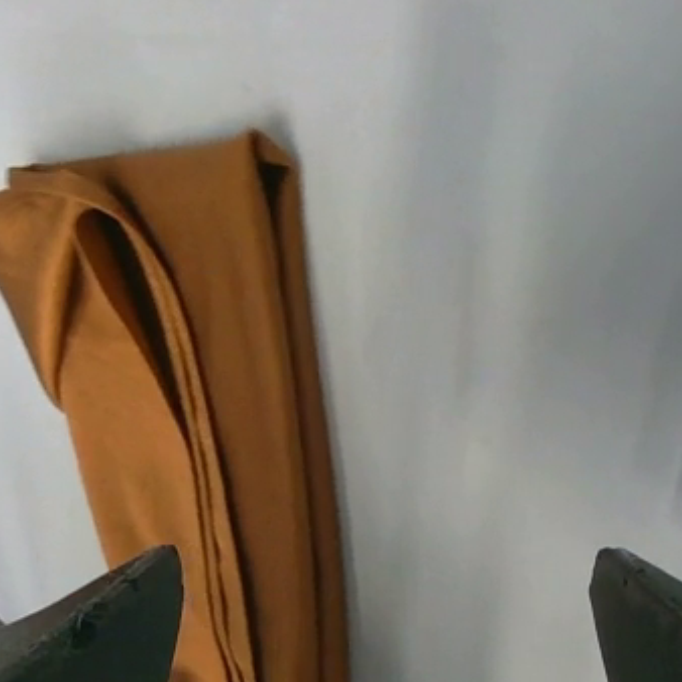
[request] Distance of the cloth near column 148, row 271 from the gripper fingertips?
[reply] around 14.4 centimeters
